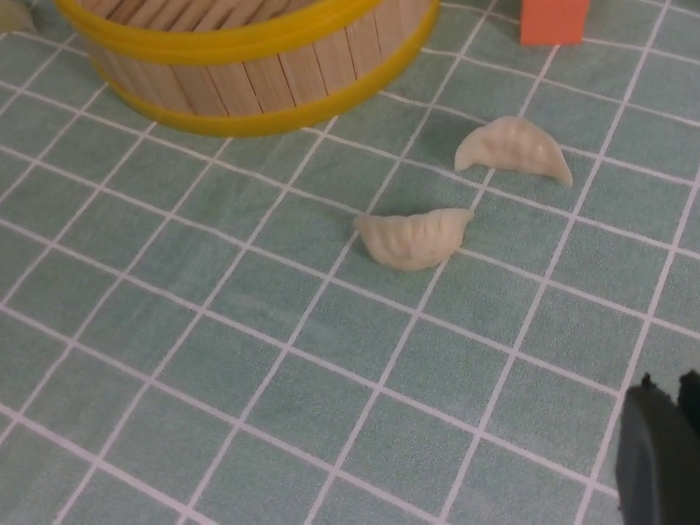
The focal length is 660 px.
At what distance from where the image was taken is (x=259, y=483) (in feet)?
0.924

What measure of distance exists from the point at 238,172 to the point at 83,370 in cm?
12.8

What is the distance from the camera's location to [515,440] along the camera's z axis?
271 mm

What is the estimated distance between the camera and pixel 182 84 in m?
0.355

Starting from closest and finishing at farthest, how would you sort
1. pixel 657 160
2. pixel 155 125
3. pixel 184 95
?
pixel 657 160 → pixel 184 95 → pixel 155 125

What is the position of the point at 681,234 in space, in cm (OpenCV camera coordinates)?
(15.8, -1.4, 30.6)

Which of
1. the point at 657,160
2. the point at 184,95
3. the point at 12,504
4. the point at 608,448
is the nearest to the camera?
the point at 608,448

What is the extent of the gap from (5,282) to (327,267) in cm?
16.9

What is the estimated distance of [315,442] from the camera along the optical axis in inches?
11.27

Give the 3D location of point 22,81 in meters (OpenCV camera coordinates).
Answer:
(-0.204, -0.114, 0.439)

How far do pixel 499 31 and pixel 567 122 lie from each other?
8.1cm

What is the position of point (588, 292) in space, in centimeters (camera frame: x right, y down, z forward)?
(11.1, 1.4, 29.9)

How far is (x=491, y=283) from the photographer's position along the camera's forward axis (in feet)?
1.017

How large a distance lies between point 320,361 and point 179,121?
0.553 ft

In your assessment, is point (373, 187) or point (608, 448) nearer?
point (608, 448)

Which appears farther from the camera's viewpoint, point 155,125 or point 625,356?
point 155,125

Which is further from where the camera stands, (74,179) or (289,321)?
(74,179)

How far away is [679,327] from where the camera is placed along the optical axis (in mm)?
283

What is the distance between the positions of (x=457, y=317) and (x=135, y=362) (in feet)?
0.501

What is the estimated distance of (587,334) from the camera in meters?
0.289

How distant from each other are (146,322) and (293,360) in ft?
0.256

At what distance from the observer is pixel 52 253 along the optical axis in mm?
364

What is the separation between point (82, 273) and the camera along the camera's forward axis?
13.94 inches
